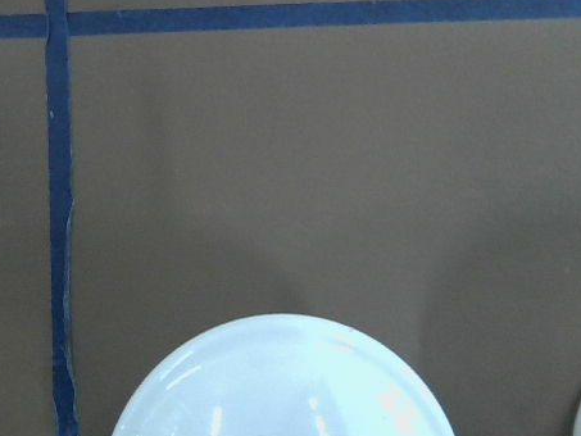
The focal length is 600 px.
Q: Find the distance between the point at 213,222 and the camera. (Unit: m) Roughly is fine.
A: Depth: 0.23 meters.
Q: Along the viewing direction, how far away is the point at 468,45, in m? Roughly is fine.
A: That's 0.24 meters.
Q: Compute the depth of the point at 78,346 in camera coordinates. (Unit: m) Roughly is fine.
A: 0.23 meters, roughly.
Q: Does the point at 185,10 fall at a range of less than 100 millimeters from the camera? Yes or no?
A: no
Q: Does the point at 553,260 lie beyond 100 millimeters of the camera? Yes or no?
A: yes
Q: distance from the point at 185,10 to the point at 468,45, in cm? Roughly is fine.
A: It's about 11 centimeters.
